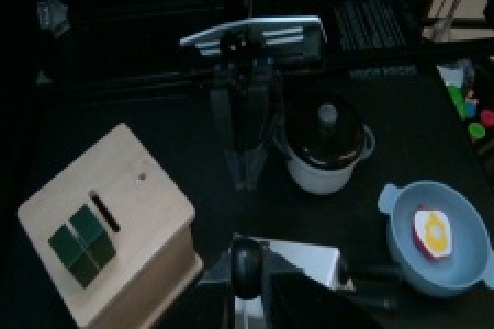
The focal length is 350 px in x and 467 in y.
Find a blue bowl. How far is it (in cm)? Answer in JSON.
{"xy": [473, 259], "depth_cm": 43.7}
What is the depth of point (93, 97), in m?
0.60
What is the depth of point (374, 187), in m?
0.53
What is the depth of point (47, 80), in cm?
63.2
